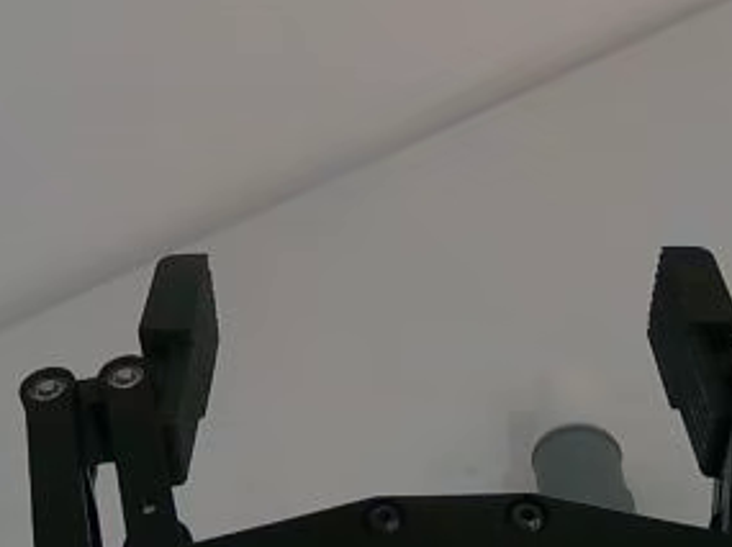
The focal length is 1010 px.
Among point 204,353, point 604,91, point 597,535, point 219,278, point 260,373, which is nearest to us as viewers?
point 597,535

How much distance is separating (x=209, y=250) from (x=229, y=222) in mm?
20

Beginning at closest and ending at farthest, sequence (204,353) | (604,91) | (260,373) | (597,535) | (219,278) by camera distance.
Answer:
(597,535) < (204,353) < (260,373) < (219,278) < (604,91)

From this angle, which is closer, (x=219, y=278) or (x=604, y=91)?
(x=219, y=278)

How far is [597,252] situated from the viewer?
0.384 m

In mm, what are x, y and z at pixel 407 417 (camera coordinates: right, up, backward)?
(14, -46, -333)

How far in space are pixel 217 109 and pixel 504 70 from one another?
152mm

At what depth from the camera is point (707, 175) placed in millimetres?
413

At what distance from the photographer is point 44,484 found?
0.136 metres

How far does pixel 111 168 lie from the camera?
0.412 m

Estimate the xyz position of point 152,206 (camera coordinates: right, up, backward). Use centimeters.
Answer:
(-9.0, 2.9, -43.1)

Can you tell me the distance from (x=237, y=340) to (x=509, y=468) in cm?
11.8

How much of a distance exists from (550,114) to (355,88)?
9.2cm

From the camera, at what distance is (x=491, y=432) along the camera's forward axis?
0.321 metres

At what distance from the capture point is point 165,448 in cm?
14.1

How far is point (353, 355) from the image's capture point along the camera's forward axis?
359 millimetres

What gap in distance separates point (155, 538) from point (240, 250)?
304mm

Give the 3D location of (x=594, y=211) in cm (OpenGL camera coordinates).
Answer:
(9.2, 2.5, -40.5)

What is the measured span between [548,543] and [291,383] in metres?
0.249

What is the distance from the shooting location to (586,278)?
1.222ft

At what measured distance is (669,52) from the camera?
1.634 ft

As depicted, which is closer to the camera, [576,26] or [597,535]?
[597,535]
